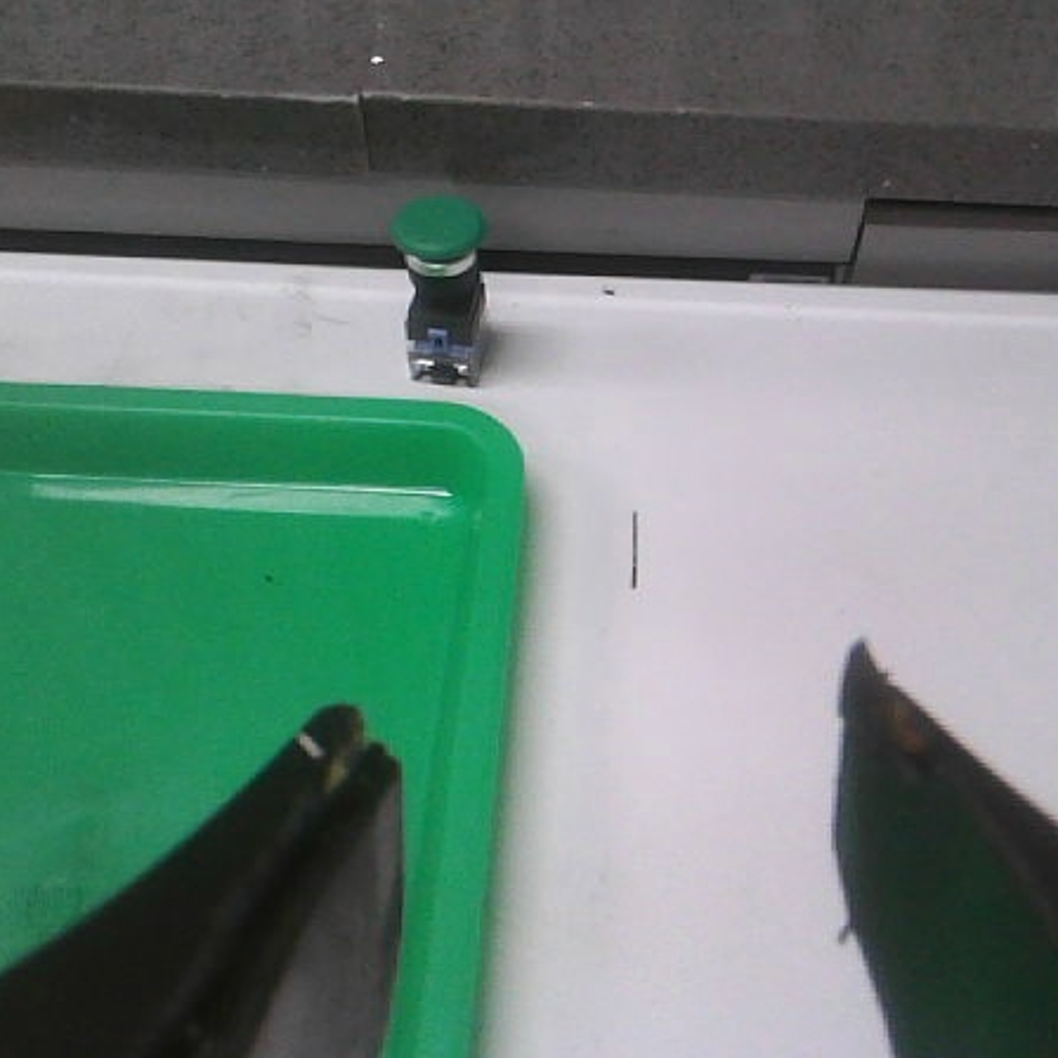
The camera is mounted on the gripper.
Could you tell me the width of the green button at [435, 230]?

3.7 cm.

